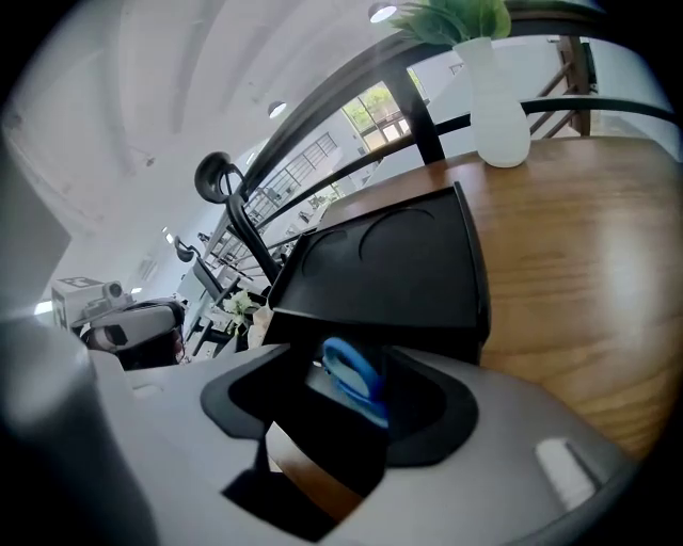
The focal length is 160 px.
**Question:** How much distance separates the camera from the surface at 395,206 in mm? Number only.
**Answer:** 171

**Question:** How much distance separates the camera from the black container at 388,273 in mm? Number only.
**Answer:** 135

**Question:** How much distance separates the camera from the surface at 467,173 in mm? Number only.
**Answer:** 217

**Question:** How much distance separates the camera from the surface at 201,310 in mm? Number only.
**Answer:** 1343

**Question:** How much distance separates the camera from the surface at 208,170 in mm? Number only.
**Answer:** 374

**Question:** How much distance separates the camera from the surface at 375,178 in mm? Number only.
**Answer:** 1854

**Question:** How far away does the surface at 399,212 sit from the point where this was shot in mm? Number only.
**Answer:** 166

